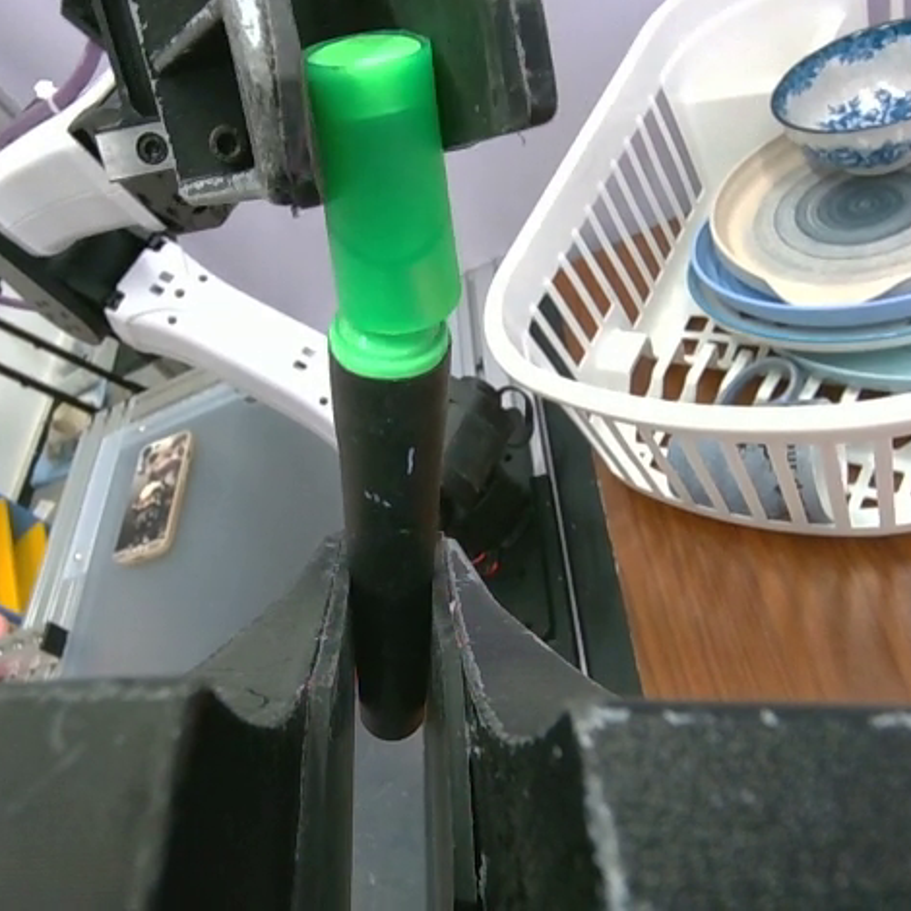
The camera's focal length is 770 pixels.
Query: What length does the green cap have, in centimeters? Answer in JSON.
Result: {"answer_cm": 3.7}
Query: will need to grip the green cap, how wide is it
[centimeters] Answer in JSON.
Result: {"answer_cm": 1.3}
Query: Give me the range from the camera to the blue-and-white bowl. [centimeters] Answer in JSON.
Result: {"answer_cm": 50.0}
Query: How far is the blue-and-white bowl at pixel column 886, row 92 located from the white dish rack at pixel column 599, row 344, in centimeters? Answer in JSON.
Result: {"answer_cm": 24.7}
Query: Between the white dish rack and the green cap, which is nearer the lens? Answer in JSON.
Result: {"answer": "green cap"}
